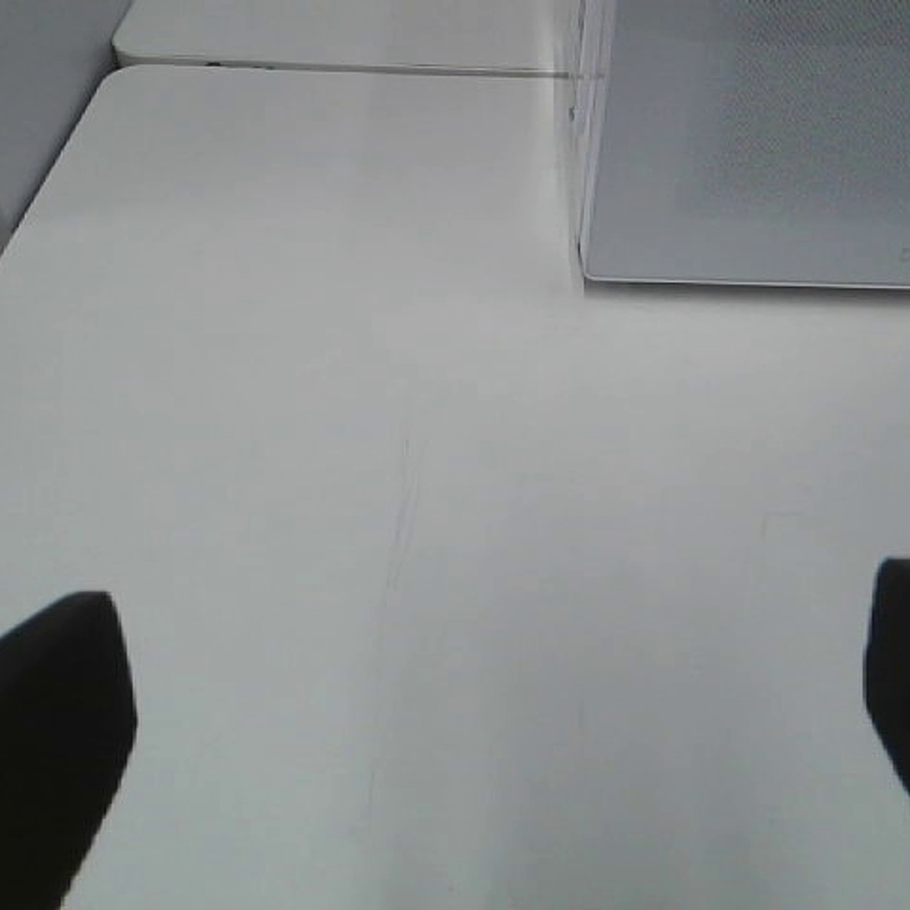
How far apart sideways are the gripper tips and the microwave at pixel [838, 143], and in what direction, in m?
0.173 m right

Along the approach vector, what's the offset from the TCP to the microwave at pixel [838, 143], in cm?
Roughly 38.4 cm

